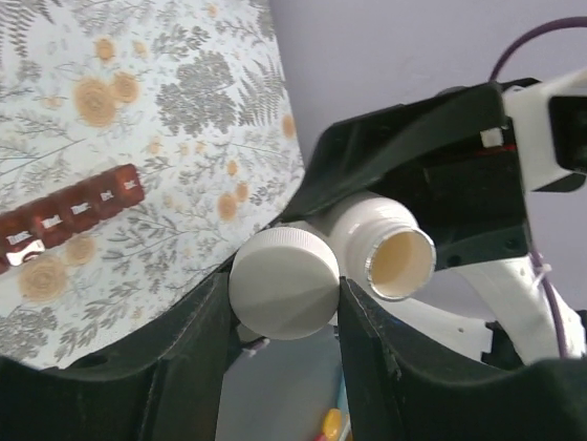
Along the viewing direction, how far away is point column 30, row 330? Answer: Close to 0.341 metres.
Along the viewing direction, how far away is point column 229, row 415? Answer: Close to 0.573 metres.
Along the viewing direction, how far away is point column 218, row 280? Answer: Close to 0.133 metres.
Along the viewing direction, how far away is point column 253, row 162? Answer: Close to 0.621 metres.
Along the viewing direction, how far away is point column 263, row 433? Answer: Close to 0.648 metres.
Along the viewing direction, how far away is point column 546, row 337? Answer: Close to 0.397 metres.
